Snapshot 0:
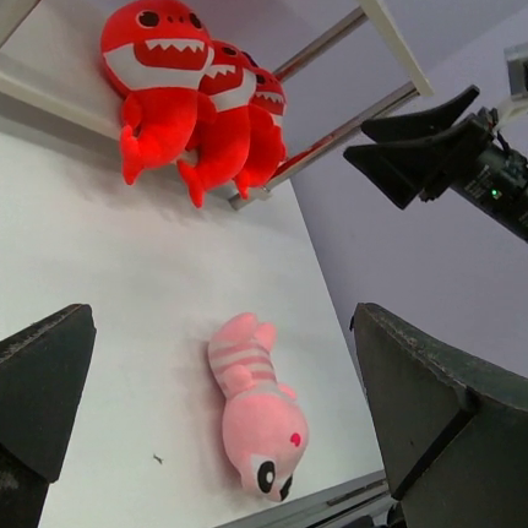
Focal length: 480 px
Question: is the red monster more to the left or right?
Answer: Left

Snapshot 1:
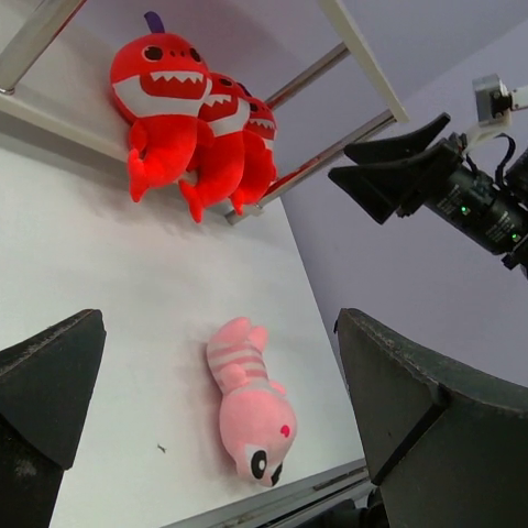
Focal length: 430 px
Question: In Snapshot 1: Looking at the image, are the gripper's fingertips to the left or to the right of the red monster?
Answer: Right

